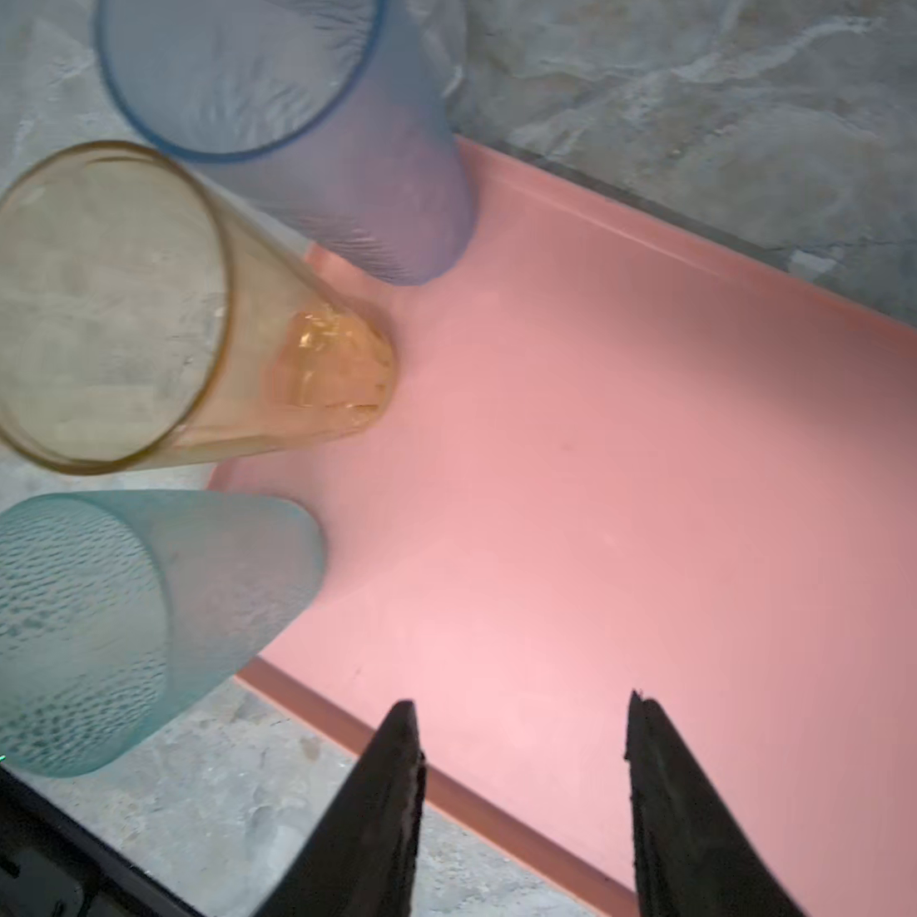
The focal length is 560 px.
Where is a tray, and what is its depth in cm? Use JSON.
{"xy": [684, 485], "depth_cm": 26.0}
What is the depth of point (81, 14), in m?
0.320
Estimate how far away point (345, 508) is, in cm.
28.0
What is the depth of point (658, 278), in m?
0.268
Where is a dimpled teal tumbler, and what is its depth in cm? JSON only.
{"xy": [124, 596], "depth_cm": 16.7}
